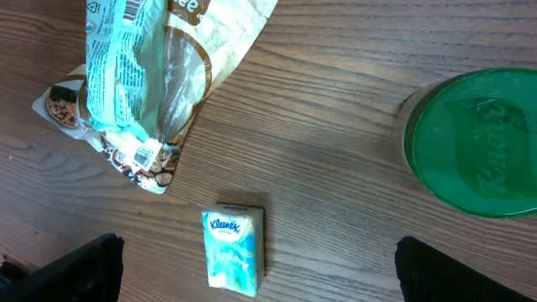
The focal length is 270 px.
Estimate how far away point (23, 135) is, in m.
0.360
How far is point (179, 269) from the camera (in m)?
0.300
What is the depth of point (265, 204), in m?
0.250
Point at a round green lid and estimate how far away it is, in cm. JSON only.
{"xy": [474, 143], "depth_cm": 11.7}
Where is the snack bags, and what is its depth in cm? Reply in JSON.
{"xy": [143, 84], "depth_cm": 20.9}
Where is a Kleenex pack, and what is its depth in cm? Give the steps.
Location: (233, 250)
Edge pixels: (204, 250), (264, 249)
Apparent size = sqrt((264 - 204)**2 + (250 - 249)**2) = 60 px
True size ~ 5.4 cm
Depth = focal length * true size / apparent size = 270 * 5.4 / 60 = 24.3 cm
